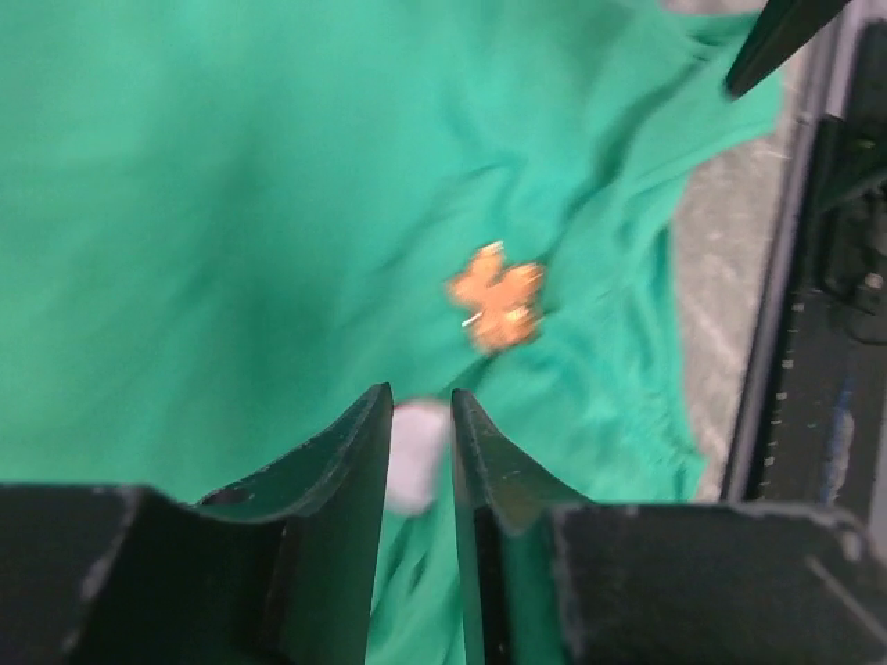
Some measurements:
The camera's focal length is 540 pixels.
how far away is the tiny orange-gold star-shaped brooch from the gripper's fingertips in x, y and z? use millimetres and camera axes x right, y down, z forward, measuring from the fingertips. [32, -35, 88]
